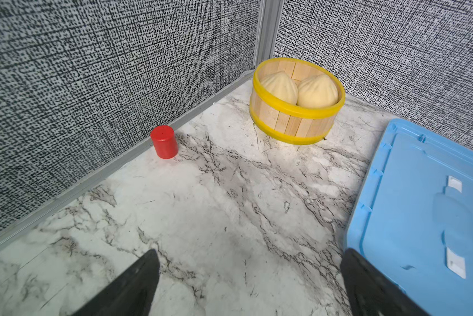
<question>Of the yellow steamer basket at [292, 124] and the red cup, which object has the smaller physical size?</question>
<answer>the red cup</answer>
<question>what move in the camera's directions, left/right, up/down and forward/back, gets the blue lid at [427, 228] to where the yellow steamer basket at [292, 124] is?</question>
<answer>0.17 m left, 0.14 m up, 0.05 m forward</answer>
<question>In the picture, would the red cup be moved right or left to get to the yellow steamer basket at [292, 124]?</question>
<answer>right</answer>
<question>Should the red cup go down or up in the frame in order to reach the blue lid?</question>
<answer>down</answer>
